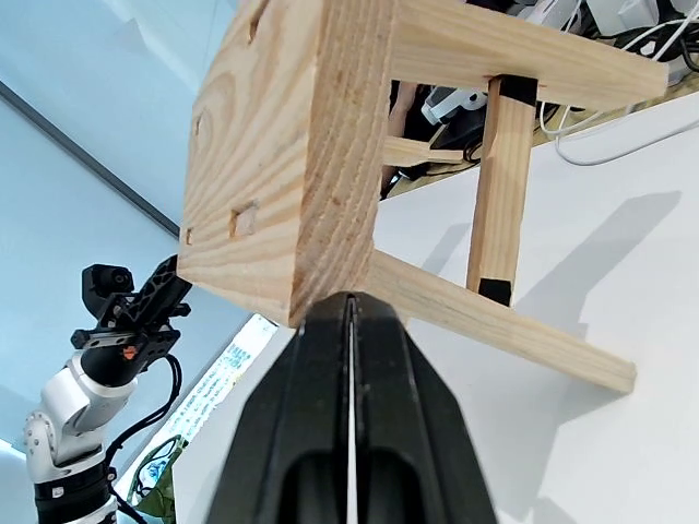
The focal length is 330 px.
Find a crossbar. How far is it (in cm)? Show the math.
Pixel: (497, 192)
Edges: (477, 190), (525, 196)
Size in the image = sqrt((525 - 477)**2 + (196 - 190)**2) = 48 px
Real size ~ 2.4 cm
Distance = focal length * real size / size in the image = 330 * 2.4 / 48 = 16.5 cm
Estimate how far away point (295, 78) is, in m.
0.11
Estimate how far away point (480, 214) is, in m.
0.17
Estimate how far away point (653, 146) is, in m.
0.32
